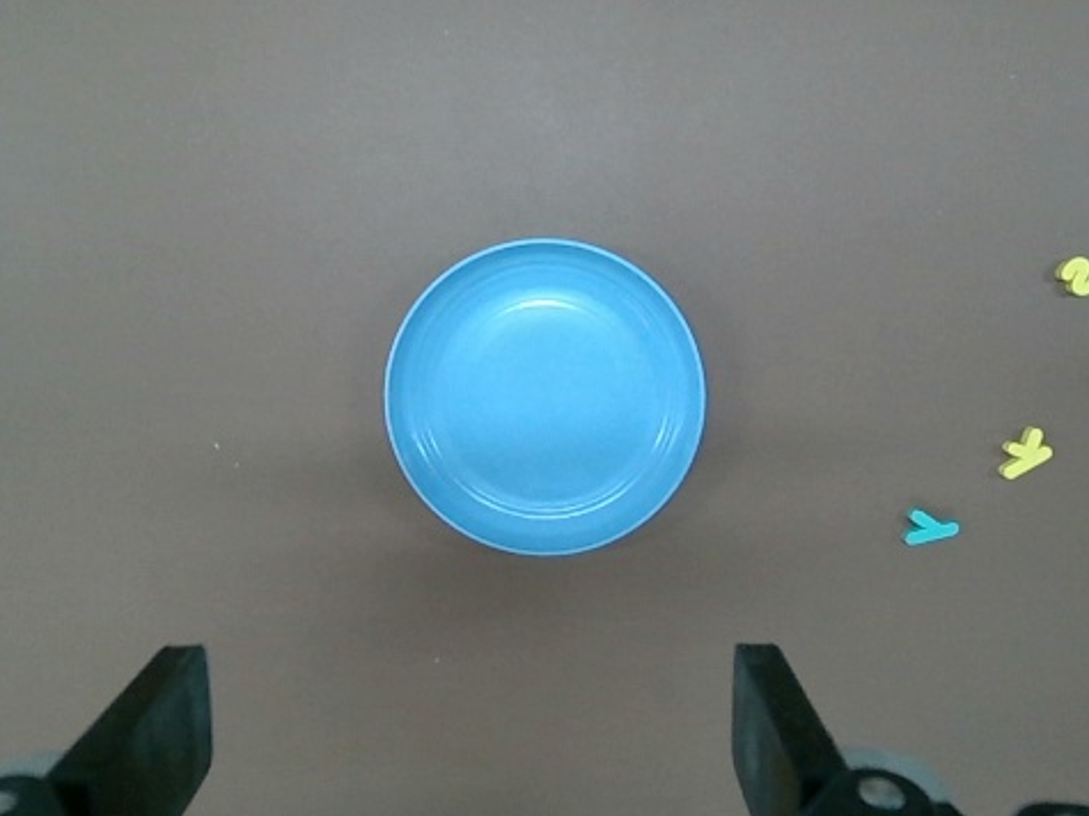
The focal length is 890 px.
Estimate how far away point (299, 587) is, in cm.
58.4
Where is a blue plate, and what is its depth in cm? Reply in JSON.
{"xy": [546, 381], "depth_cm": 56.4}
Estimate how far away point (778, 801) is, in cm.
12.3
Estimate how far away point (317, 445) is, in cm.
57.7
